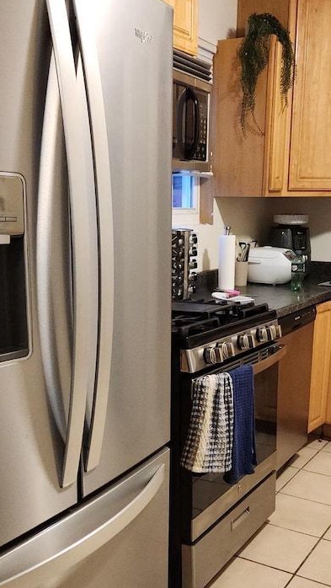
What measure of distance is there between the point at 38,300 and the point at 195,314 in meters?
1.14

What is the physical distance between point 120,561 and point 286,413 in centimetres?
168

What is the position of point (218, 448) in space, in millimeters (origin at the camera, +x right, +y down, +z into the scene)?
(172, 503, 1951)

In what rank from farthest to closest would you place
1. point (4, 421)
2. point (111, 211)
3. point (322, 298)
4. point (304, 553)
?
point (322, 298), point (304, 553), point (111, 211), point (4, 421)

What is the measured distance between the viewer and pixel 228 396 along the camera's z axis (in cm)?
200

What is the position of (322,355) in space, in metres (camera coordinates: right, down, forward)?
(0.89, 0.34, 3.42)

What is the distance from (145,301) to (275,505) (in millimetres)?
1751

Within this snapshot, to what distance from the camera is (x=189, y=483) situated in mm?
1966

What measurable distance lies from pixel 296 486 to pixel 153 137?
7.10ft

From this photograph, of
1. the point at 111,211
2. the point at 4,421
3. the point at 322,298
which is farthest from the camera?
the point at 322,298

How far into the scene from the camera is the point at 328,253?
4087mm

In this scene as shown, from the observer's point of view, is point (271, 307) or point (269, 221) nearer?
point (271, 307)

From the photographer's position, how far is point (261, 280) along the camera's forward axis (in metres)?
3.52

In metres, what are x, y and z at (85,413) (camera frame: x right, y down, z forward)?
(-0.17, 0.25, 1.26)

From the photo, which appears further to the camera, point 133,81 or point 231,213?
point 231,213

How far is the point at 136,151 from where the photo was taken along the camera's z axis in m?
1.38

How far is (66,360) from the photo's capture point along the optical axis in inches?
46.8

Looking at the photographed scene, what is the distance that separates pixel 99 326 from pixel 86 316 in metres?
0.07

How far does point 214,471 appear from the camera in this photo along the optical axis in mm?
1951

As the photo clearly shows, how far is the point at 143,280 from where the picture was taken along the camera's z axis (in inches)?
56.6

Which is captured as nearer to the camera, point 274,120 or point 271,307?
point 271,307

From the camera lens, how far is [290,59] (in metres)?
3.34

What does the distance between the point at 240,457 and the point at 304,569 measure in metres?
0.61
